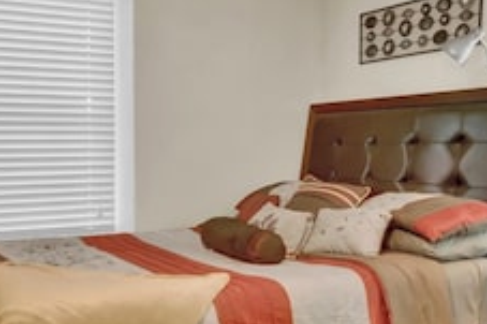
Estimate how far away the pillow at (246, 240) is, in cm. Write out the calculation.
Endpoints: (198, 225), (285, 258)
True size ≈ 38.7 cm
Size in pixels = √((285 − 198)² + (258 − 225)²) = 93 px
Focal length ≈ 700 px
Depth = focal length × true size ÷ size in pixels = 700 × 38.7 ÷ 93 = 291.3 cm
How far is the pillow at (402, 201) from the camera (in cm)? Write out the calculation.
Endpoints: (358, 207), (436, 194)
True size ≈ 36.6 cm
Size in pixels = √((436 − 358)² + (207 − 194)²) = 79 px
Depth = focal length × true size ÷ size in pixels = 700 × 36.6 ÷ 79 = 324.3 cm
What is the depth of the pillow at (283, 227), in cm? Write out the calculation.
Endpoints: (259, 209), (303, 249)
True size ≈ 27.6 cm
Size in pixels = √((303 − 259)² + (249 − 209)²) = 59 px
Depth = focal length × true size ÷ size in pixels = 700 × 27.6 ÷ 59 = 327.5 cm
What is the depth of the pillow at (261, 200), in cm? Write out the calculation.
Endpoints: (234, 208), (286, 182)
True size ≈ 31.4 cm
Size in pixels = √((286 − 234)² + (208 − 182)²) = 58 px
Depth = focal length × true size ÷ size in pixels = 700 × 31.4 ÷ 58 = 379.0 cm
